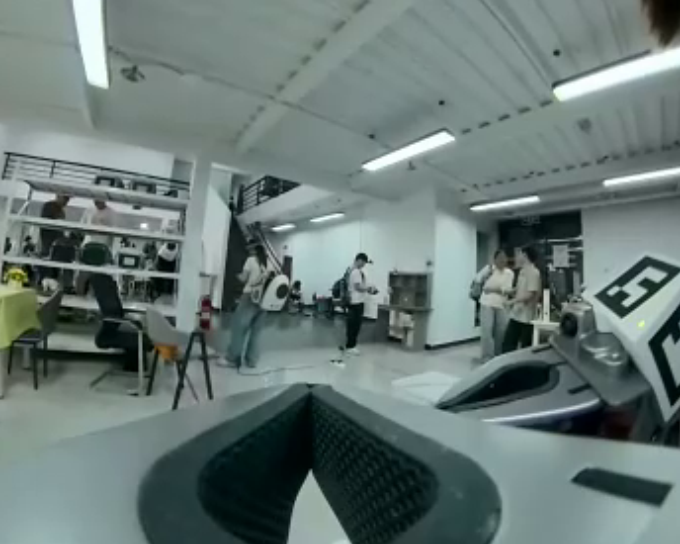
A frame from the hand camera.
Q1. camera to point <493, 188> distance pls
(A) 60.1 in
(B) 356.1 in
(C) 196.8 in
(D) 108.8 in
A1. C

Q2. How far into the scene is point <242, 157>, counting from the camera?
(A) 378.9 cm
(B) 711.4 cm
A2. A

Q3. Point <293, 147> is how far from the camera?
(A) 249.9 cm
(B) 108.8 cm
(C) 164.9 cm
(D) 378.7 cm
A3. D

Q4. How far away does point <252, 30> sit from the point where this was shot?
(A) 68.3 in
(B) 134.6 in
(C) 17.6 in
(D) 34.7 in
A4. A

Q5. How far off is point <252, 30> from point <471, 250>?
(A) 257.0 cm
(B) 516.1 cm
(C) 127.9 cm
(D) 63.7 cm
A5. B

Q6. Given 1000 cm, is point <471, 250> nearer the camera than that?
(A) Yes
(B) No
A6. A

